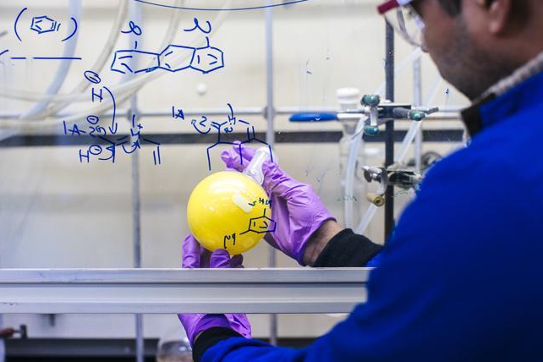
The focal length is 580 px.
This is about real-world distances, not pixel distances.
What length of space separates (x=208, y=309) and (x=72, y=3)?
685mm

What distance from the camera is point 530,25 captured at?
1.84 feet

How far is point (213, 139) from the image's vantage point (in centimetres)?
121

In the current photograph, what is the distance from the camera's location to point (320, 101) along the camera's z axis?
1.27m

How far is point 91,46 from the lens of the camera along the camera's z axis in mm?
1225

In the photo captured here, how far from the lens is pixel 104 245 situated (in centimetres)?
132

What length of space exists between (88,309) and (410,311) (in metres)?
0.84

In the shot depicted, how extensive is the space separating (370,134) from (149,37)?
0.51 meters

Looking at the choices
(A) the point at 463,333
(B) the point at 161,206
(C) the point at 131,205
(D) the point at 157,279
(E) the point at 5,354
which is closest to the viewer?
(A) the point at 463,333

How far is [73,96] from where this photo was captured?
1272 mm

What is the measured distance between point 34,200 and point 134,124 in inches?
23.3

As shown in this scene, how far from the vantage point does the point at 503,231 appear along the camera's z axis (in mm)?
463

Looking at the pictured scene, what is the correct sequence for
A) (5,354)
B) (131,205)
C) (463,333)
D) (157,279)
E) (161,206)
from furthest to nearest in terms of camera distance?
(5,354) → (131,205) → (161,206) → (157,279) → (463,333)

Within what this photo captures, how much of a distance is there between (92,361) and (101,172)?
0.95 metres

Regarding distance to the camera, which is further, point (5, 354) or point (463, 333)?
point (5, 354)

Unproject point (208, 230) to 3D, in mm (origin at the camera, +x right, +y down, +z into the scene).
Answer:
(-120, 94, 1117)

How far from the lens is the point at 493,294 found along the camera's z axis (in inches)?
18.4

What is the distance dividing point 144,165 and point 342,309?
1.73ft

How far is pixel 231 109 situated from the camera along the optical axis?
1.23 m

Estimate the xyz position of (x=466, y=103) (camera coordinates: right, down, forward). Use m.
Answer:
(0.49, -0.20, 1.47)

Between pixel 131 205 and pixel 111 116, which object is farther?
pixel 131 205

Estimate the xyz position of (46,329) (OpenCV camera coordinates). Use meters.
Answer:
(-0.84, 0.55, 2.18)

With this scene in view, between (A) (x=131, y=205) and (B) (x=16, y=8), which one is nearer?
(B) (x=16, y=8)
